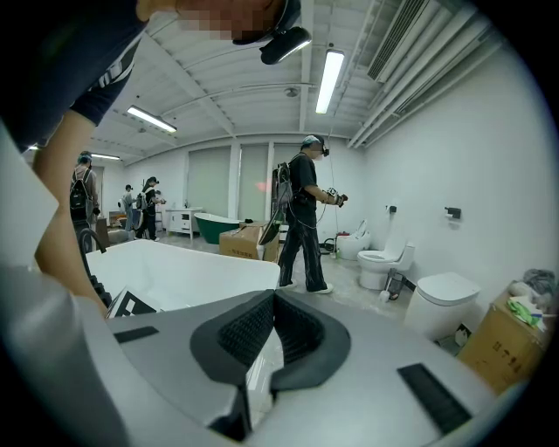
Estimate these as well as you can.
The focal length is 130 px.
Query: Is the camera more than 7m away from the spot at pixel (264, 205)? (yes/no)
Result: No
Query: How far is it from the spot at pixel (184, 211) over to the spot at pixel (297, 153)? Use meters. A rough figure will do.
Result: 3.2
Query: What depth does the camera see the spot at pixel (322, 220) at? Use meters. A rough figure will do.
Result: 3.0
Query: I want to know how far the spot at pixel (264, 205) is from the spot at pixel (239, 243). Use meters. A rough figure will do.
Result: 1.7
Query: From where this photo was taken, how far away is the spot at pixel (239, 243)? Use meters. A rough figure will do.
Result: 1.8
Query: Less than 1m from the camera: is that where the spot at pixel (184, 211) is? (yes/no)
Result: No
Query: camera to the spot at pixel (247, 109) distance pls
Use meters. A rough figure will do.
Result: 2.1
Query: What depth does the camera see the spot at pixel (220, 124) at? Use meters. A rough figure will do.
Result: 2.2
